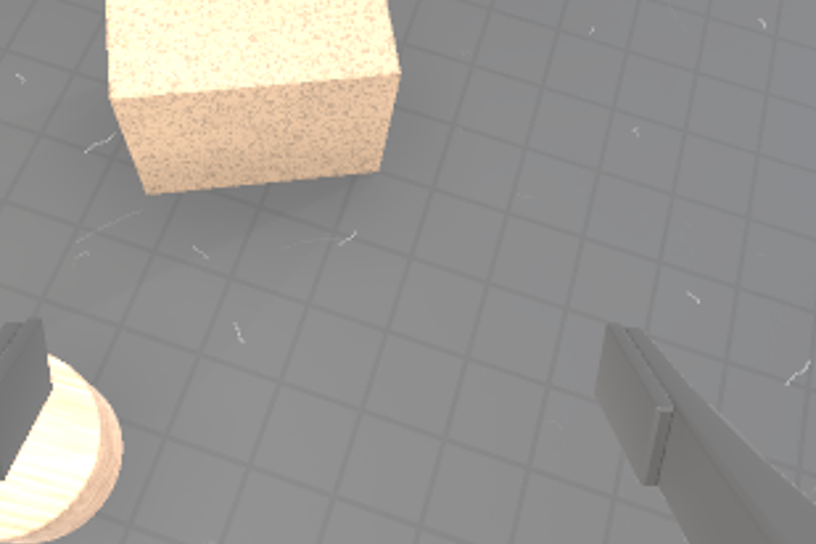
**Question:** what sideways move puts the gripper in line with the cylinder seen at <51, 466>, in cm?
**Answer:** left by 6.8 cm

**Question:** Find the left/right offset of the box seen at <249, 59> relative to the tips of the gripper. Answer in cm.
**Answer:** left by 2.0 cm

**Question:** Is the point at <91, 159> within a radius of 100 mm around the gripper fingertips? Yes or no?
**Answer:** no

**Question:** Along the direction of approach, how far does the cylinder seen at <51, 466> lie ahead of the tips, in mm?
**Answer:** roughly 50 mm

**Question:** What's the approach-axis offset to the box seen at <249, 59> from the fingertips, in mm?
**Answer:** roughly 102 mm

